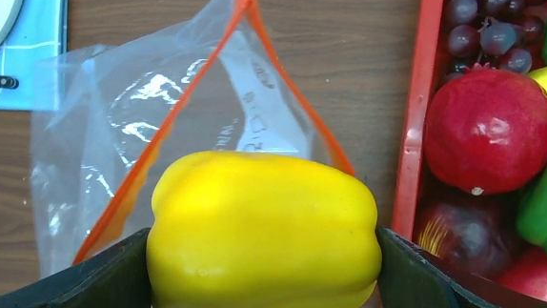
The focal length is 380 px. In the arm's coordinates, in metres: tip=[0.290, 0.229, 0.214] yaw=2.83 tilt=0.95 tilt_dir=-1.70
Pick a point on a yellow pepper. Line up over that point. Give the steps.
Yellow pepper: pixel (263, 234)
Going straight down, the gripper lands at: (267, 237)
Error right in the picture ≈ 0.008 m
Error up in the picture ≈ 0.004 m
Picture right, in the arm's axes = (cos(yaw), sin(yaw)) = (cos(2.83), sin(2.83)) = (-0.952, 0.307)
Picture up, in the arm's axes = (-sin(yaw), cos(yaw)) = (-0.307, -0.952)
Move = error right × picture right + error up × picture up = 0.008 × (-0.952, 0.307) + 0.004 × (-0.307, -0.952) = (-0.009, -0.001) m
Goal = tip + move = (0.290, 0.229) + (-0.009, -0.001) = (0.281, 0.228) m
Distance to move = √((-0.009)² + (-0.001)²) = 0.009 m
Lined up before the move (within 0.02 m)? 0.009 < 0.02, so yes
